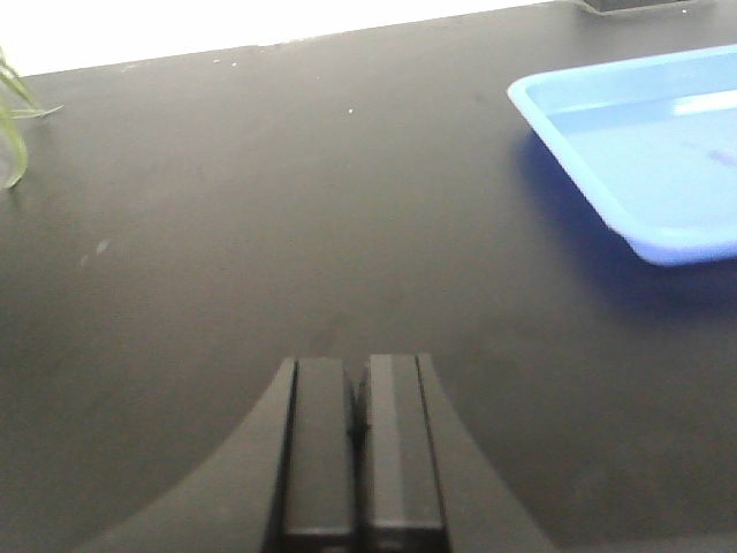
<question>Is the bare black bench at (232, 230) nearer the camera than the point at (597, 449), or is it the reverse?</question>
<answer>point at (597, 449)</answer>
<question>Is the point at (595, 386) nearer the camera than the point at (215, 161), or is it the reverse?</question>
<answer>point at (595, 386)</answer>
<question>Is the point at (540, 154) nearer the camera than the point at (36, 171), or is it the reverse?</question>
<answer>point at (540, 154)</answer>
